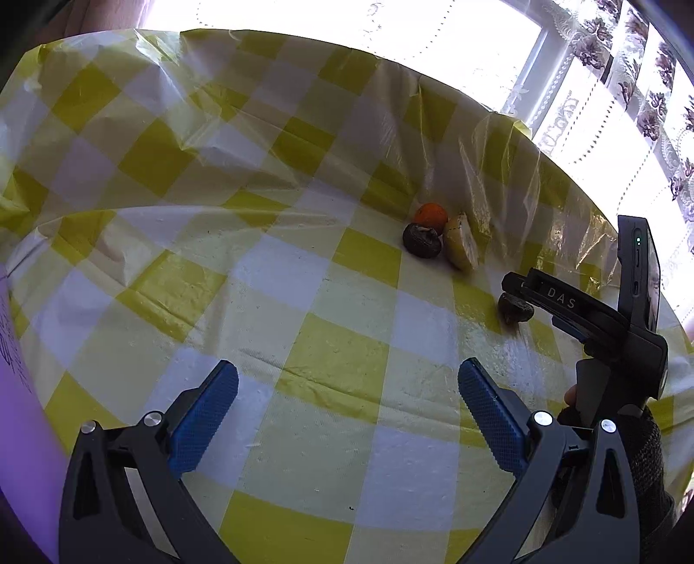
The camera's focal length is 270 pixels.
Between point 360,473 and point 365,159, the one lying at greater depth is point 365,159.
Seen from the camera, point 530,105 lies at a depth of 291 millimetres.
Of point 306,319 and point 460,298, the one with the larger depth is point 460,298.
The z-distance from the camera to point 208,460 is 90 millimetres.
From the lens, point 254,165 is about 238 millimetres away.
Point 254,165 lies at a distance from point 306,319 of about 176 millimetres.
